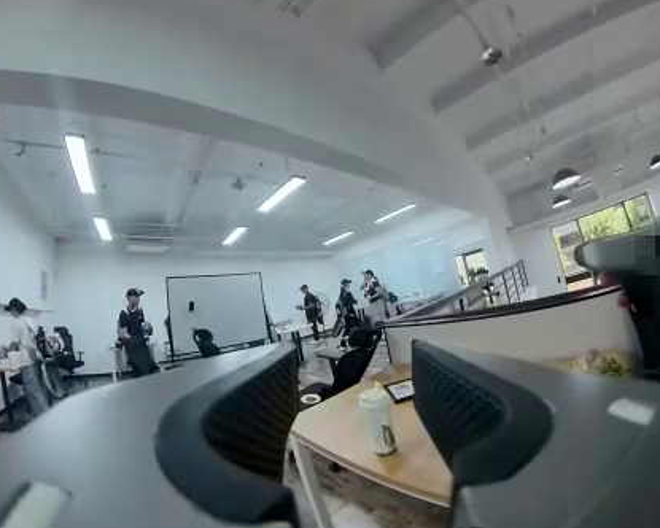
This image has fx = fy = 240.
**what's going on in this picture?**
a gripper is held out over a wooden table with a cup on it, in a bright white office where several people are standing around in the background.

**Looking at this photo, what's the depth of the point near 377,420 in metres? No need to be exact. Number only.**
0.6

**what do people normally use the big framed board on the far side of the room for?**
it's normally used for writing or drawing notes that a group can see.

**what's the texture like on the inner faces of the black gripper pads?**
they're covered in a grid of small raised or dimpled shapes.

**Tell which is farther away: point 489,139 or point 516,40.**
point 489,139

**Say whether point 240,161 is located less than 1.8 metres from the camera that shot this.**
no

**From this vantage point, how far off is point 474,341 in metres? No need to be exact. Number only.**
1.1

